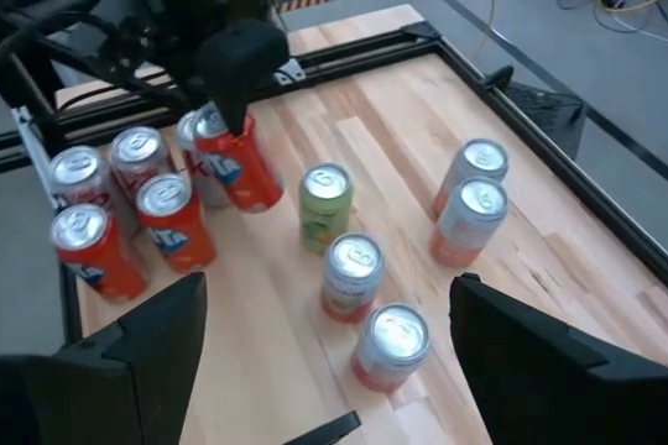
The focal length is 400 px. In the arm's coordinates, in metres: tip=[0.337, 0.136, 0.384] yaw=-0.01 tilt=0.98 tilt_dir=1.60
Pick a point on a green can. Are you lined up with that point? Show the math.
Green can: at (325, 203)
Spot straight below the gripper: (329, 424)
Offset right in the picture ≈ 0.007 m
Offset up in the picture ≈ 0.245 m
Picture right, in the arm's axes = (cos(yaw), sin(yaw)) = (cos(-0.01), sin(-0.01)) = (1.000, -0.010)
Picture up, in the arm's axes = (-sin(yaw), cos(yaw)) = (0.010, 1.000)
Move = offset right × picture right + offset up × picture up = 0.007 × (1.000, -0.010) + 0.245 × (0.010, 1.000) = (0.009, 0.245) m
Goal = tip + move = (0.337, 0.136) + (0.009, 0.245) = (0.346, 0.381) m
Distance to move = √(0.009² + 0.245²) = 0.245 m
Lined up (within 0.02 m)? 0.245 ≥ 0.02, so no
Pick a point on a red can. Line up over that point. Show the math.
Red can: at (244, 167)
Spot straight below the gripper: (329, 424)
Offset right in the picture ≈ -0.077 m
Offset up in the picture ≈ 0.238 m
Picture right, in the arm's axes = (cos(yaw), sin(yaw)) = (cos(-0.01), sin(-0.01)) = (1.000, -0.010)
Picture up, in the arm's axes = (-sin(yaw), cos(yaw)) = (0.010, 1.000)
Move = offset right × picture right + offset up × picture up = -0.077 × (1.000, -0.010) + 0.238 × (0.010, 1.000) = (-0.075, 0.239) m
Goal = tip + move = (0.337, 0.136) + (-0.075, 0.239) = (0.262, 0.375) m
Distance to move = √((-0.075)² + 0.239²) = 0.250 m
Lined up before moving (within 0.02 m)? 0.250 ≥ 0.02, so no
